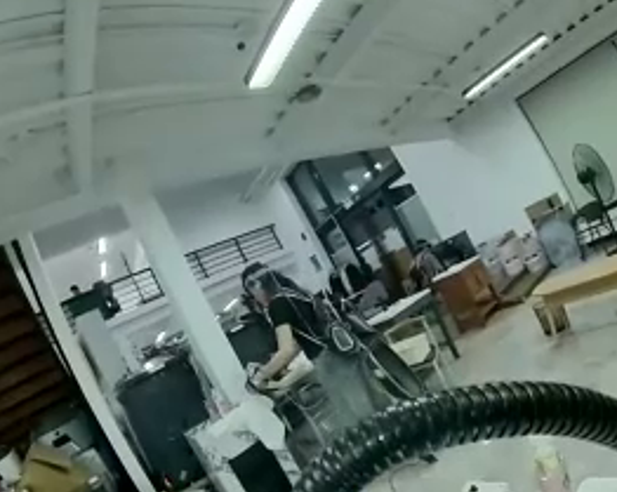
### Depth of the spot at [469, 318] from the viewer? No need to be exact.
402 centimeters

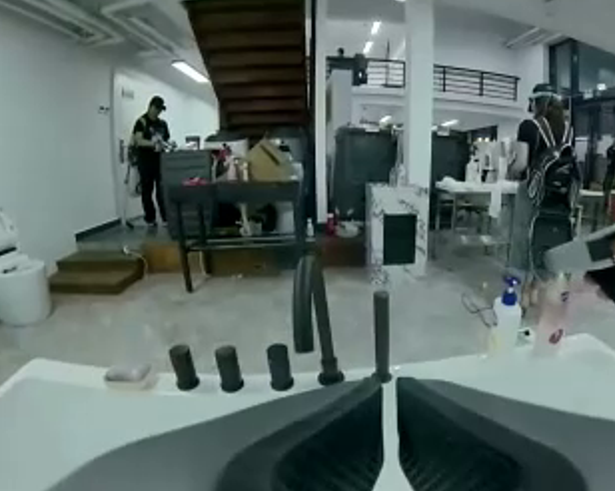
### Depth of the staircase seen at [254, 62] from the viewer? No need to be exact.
332 centimeters

